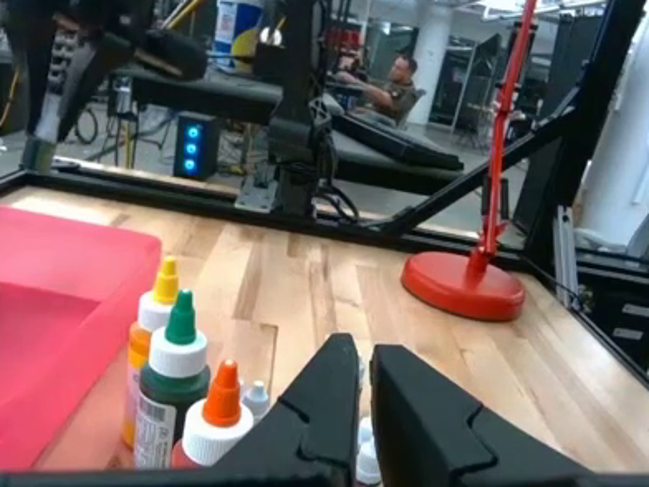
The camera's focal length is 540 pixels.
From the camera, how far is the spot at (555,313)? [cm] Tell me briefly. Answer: About 64.3 centimeters.
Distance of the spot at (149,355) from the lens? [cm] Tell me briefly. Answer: Depth: 26.8 centimeters.
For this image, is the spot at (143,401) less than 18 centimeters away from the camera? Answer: no
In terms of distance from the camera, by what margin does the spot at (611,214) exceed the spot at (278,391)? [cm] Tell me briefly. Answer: Approximately 330.9 centimeters.
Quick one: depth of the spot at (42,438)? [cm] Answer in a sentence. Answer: I'd say 30.2 centimeters.
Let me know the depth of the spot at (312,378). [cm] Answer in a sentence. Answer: That's 8.3 centimeters.
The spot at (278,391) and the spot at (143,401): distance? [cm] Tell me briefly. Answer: Around 16.6 centimeters, point to point.
